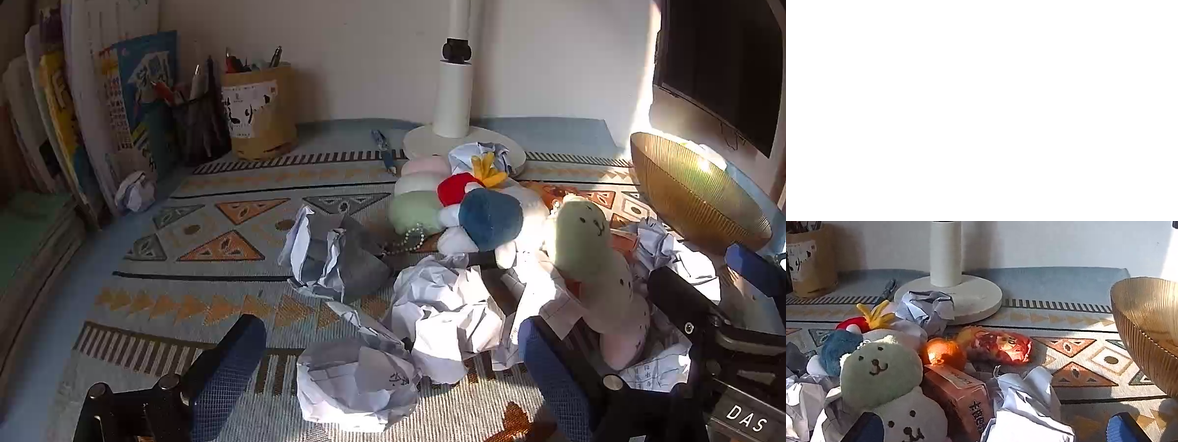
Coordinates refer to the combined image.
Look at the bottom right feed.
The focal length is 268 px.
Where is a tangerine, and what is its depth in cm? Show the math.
Pixel: (943, 353)
Edges: (921, 349), (966, 356)
Size in the image = √((966 - 921)² + (356 - 349)²) = 46 px
True size ≈ 3.7 cm
Distance from the camera = focal length × true size / size in the image = 268 × 3.7 / 46 = 21.6 cm
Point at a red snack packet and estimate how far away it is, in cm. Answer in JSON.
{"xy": [1002, 347], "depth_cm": 26.5}
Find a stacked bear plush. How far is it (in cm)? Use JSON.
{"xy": [899, 403], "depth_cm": 14.0}
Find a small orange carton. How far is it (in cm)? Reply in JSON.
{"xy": [962, 399], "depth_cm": 15.7}
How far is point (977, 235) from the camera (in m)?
0.439
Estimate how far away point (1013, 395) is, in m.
0.140
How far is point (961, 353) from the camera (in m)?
0.216
